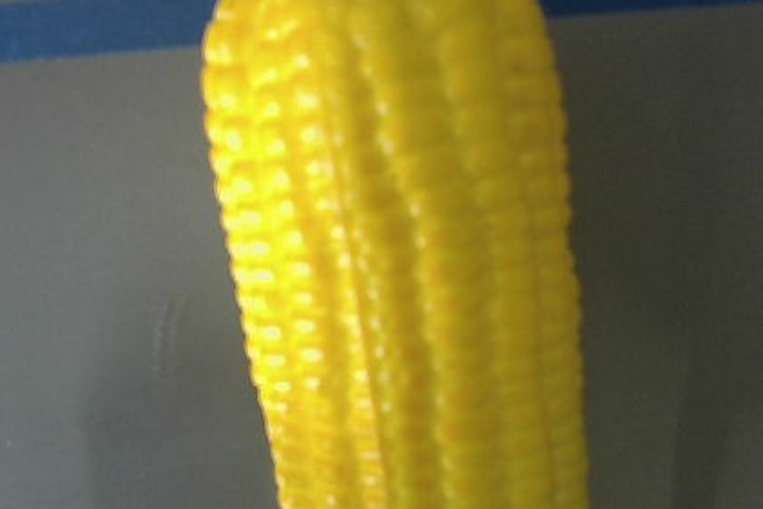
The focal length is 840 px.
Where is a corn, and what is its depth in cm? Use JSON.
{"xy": [383, 98], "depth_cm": 10.1}
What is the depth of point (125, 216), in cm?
14.7
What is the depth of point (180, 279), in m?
0.15
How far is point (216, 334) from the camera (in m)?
0.15
